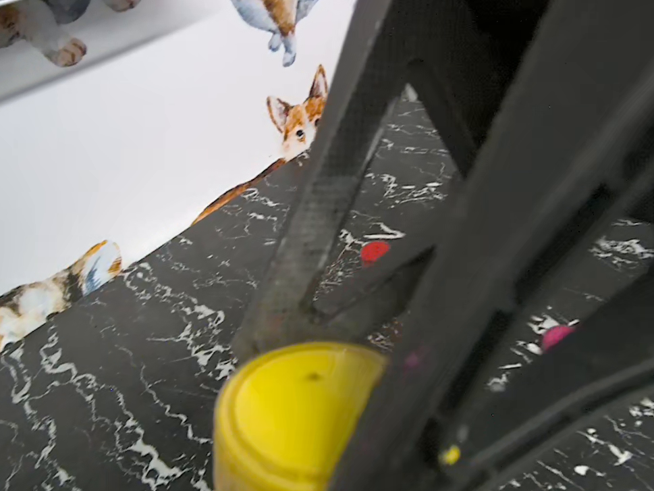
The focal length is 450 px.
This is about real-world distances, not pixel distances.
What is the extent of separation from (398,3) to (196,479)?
387 mm

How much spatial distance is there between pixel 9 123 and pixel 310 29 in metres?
0.492

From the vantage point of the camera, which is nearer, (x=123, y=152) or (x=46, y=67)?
(x=46, y=67)

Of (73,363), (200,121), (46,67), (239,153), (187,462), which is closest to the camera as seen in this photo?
(187,462)

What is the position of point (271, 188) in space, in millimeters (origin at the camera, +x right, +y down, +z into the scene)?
(-90, -86, 732)

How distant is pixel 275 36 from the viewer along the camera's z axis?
75.7 centimetres

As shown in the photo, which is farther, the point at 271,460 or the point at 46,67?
the point at 46,67

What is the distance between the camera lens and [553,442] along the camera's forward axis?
0.063 meters

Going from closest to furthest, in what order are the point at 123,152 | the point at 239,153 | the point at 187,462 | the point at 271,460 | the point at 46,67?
the point at 271,460, the point at 187,462, the point at 46,67, the point at 123,152, the point at 239,153

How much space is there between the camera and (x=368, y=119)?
74 millimetres

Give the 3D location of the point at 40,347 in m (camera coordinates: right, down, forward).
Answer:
(-0.342, 0.114, 0.541)

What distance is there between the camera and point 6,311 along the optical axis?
587 millimetres

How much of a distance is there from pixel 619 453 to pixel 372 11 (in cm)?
36.1

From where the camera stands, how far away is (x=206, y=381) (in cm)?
44.9

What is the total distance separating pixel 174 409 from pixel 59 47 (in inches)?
17.19

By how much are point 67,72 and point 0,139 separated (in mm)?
111

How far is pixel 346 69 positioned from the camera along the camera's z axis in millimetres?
75

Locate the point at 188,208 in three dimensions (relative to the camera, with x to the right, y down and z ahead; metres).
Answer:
(-0.222, -0.056, 0.724)

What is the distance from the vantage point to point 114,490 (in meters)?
0.378

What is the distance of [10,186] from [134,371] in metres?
0.281

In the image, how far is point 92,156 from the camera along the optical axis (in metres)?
0.613

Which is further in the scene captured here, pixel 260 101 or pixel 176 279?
pixel 260 101

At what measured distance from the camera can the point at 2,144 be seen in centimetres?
54.1
